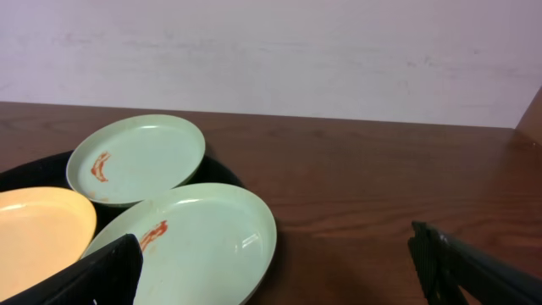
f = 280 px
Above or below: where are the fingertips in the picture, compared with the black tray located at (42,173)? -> below
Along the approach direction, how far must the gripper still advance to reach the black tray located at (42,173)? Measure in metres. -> 0.260
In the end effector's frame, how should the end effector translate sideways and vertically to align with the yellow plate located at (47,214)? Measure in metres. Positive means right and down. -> (-0.262, 0.130)
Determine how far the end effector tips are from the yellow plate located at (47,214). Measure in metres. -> 0.347
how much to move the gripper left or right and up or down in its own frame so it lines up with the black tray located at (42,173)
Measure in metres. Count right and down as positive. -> (-0.318, 0.115)
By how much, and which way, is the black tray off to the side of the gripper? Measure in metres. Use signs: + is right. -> -0.318
